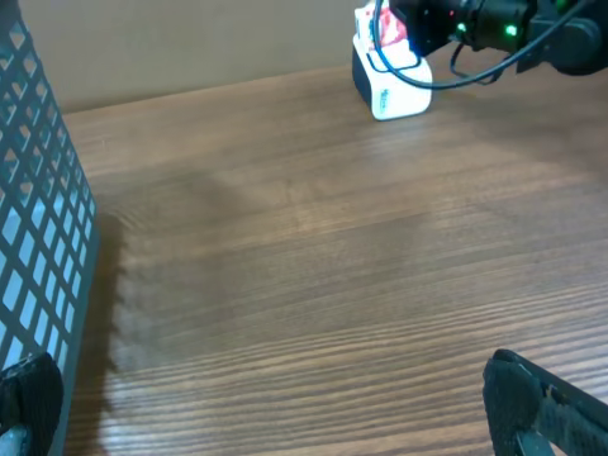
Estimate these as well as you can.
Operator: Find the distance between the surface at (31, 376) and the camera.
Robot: Approximately 7.8 cm.
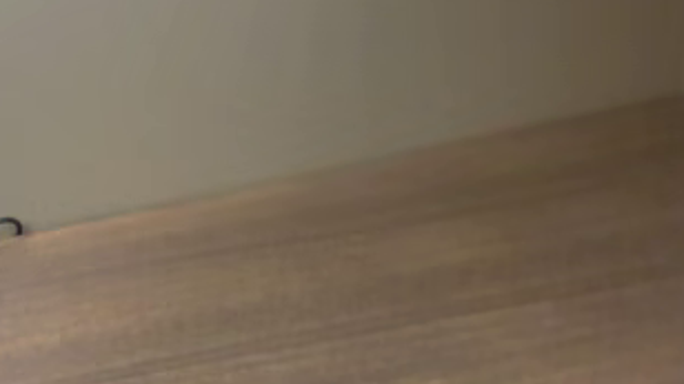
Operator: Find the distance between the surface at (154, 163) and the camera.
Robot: Approximately 60.1 cm.
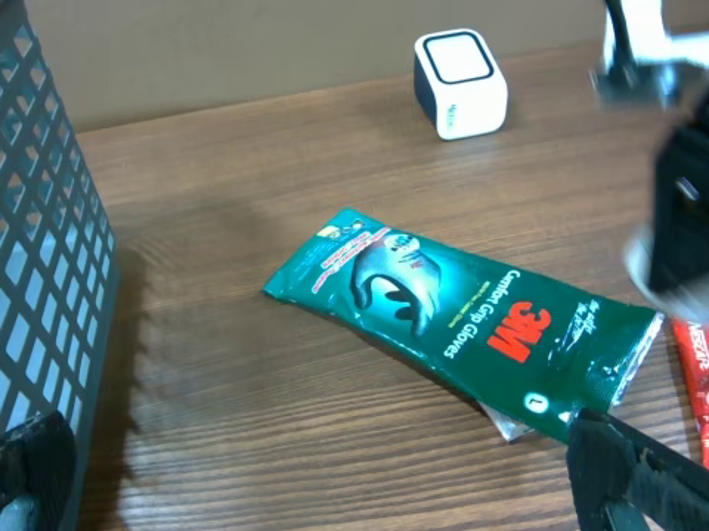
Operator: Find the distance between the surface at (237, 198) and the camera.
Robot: Approximately 54.7 cm.
